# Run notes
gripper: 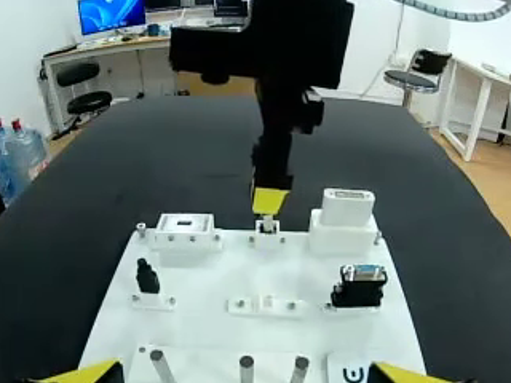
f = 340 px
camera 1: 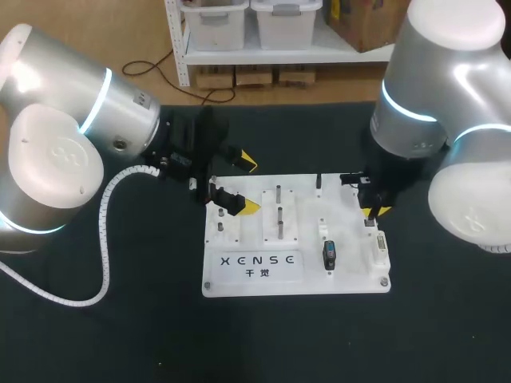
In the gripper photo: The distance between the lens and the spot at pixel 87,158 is 498 millimeters.
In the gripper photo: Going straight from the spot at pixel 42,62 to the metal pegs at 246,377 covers 2918 millimeters.
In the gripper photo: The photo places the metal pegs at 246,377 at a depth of 170 millimeters.
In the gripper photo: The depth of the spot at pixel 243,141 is 532 millimeters.
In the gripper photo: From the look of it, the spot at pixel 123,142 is 541 millimeters from the camera.
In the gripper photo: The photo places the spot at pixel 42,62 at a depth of 2206 millimeters.
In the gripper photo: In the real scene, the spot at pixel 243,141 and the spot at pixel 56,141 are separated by 2485 millimeters, point to point.
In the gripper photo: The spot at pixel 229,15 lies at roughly 2666 millimeters from the camera.
